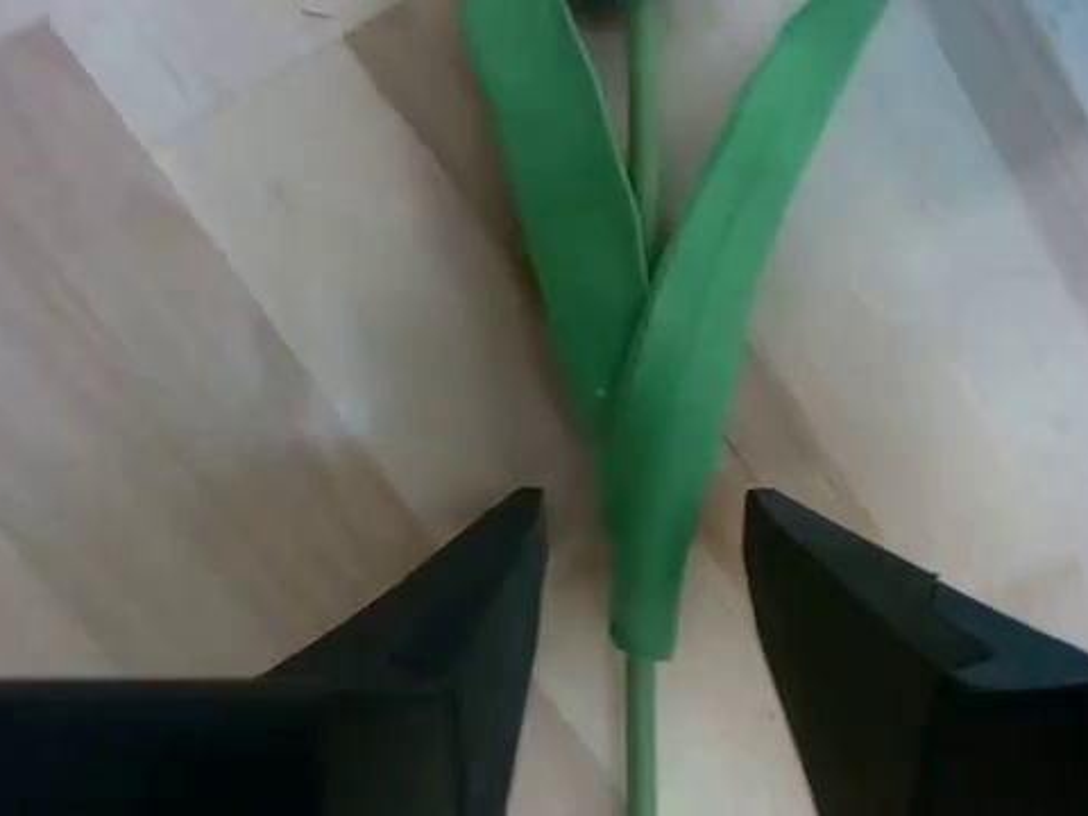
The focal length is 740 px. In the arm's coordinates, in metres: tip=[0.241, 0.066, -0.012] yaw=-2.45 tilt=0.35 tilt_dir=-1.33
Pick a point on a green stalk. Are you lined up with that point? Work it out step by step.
Green stalk: pixel (640, 703)
Going straight down, the gripper lands at: (663, 528)
Offset right in the image ≈ -0.002 m
Offset up in the image ≈ -0.028 m
Image right, in the arm's axes = (cos(yaw), sin(yaw)) = (cos(-2.45), sin(-2.45)) = (-0.770, -0.638)
Image up, in the arm's axes = (-sin(yaw), cos(yaw)) = (0.638, -0.770)
Move = offset right · image right + offset up · image up = -0.002 · (-0.770, -0.638) + (-0.028) · (0.638, -0.770) = (-0.016, 0.023) m
New position = tip + move = (0.241, 0.066) + (-0.016, 0.023) = (0.225, 0.089) m
Distance to move = √((-0.016)² + 0.023²) = 0.028 m
Lined up (within 0.02 m)? 0.028 ≥ 0.02, so no
